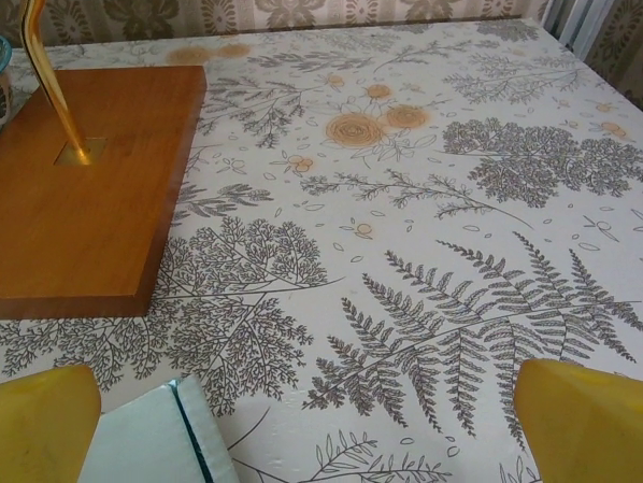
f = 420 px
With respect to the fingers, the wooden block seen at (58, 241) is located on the left.
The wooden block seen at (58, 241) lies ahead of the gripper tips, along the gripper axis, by 5 inches.
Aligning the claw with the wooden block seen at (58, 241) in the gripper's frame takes 5 inches left and 1 inch down.
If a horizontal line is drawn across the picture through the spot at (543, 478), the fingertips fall above it.
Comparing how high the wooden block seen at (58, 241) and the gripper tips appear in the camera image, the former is higher.
